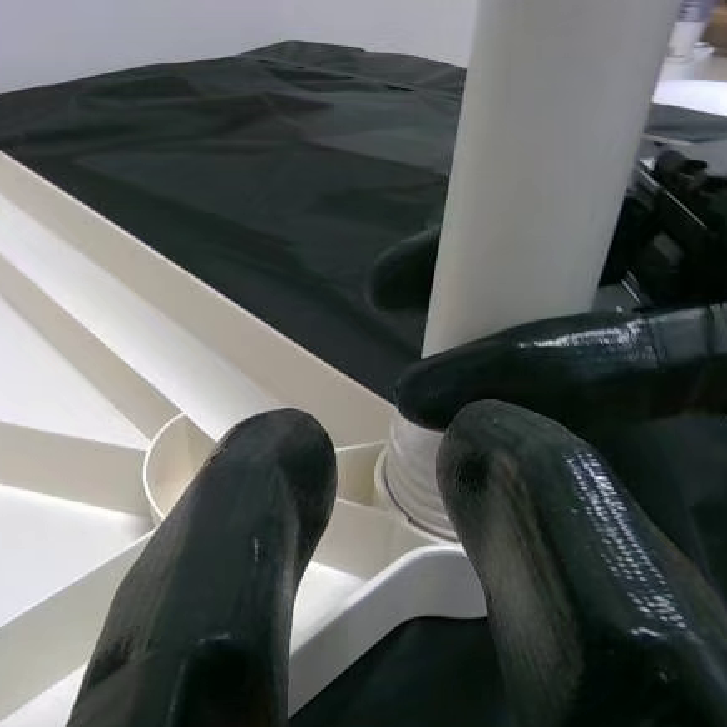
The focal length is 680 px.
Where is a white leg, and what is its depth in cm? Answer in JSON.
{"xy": [563, 70], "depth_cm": 11.2}
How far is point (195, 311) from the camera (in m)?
0.259
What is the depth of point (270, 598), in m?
0.062
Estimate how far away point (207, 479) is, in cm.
7.6
